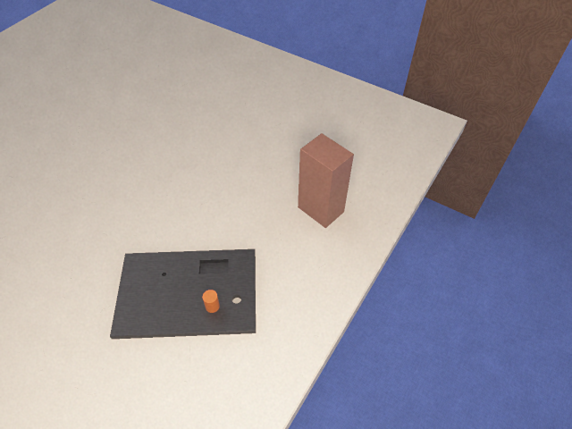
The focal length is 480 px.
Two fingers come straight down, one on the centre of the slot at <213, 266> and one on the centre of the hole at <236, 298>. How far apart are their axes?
Approximately 58 mm

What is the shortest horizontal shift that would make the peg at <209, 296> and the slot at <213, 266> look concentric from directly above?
Approximately 58 mm

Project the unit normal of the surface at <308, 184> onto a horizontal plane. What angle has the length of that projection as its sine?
Approximately 90°

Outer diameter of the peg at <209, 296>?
Approximately 18 mm

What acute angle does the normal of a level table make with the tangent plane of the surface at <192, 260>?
Approximately 90°

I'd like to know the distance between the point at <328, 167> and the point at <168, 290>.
Approximately 256 mm

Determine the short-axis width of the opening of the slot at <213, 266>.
Approximately 21 mm

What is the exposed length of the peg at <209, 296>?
Approximately 27 mm

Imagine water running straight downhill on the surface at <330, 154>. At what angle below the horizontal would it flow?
Approximately 0°

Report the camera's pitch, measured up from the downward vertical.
Approximately 37°

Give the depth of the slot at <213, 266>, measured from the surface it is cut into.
Approximately 8 mm

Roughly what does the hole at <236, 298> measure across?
Approximately 12 mm

